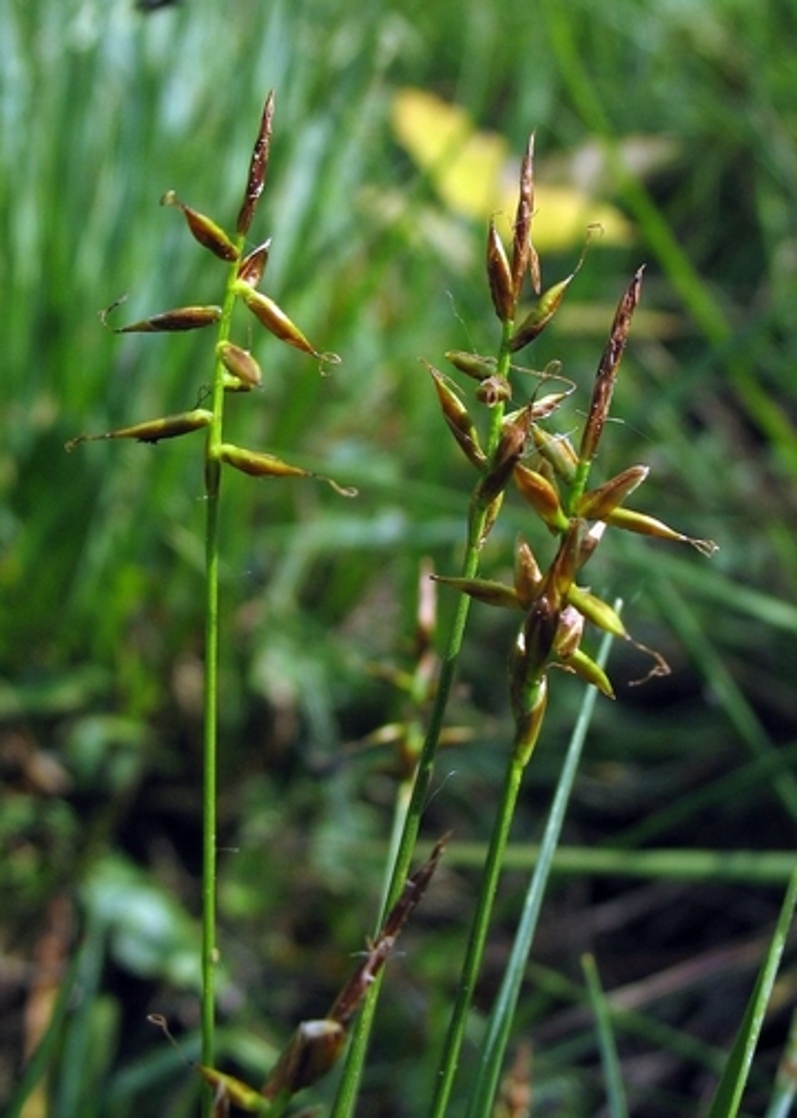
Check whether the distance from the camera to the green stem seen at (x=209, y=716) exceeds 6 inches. nope
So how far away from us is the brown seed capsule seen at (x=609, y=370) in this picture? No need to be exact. roughly 4 inches
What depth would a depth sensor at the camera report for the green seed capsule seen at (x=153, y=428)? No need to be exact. roughly 4 inches
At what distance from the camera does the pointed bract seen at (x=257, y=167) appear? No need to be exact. roughly 4 inches
